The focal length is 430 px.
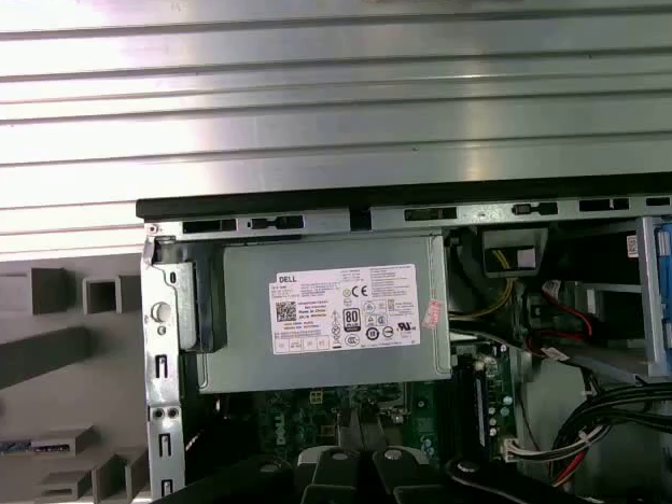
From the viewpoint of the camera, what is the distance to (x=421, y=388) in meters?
0.36

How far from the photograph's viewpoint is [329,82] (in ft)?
1.28

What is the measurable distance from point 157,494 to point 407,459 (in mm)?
157

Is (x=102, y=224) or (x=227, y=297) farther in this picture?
(x=102, y=224)

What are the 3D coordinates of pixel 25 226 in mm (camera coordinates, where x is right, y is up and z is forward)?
(-279, 23, 378)

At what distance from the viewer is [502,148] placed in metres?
0.39

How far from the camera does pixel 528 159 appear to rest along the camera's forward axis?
39.2cm

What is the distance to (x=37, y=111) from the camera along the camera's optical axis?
38.3cm

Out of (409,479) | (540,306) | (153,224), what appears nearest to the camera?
(409,479)

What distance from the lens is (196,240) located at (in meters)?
0.21

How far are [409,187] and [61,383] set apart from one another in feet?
1.14

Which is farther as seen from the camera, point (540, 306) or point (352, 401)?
point (540, 306)

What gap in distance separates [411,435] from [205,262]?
0.808ft

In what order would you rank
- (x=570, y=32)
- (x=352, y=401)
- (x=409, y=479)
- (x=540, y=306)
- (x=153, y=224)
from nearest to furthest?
(x=409, y=479)
(x=153, y=224)
(x=352, y=401)
(x=540, y=306)
(x=570, y=32)

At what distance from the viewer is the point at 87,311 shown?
1.086ft

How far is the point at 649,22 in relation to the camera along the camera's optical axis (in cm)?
40.0

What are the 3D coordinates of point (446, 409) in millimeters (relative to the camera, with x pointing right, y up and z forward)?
(94, -134, 359)

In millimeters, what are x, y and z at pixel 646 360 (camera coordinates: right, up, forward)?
(180, -63, 244)

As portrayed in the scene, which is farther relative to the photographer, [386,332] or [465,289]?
[465,289]

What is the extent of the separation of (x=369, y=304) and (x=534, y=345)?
18.4 centimetres

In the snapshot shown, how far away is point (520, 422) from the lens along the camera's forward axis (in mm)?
366

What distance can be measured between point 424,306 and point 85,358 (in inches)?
12.18

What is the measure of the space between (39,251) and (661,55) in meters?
0.60
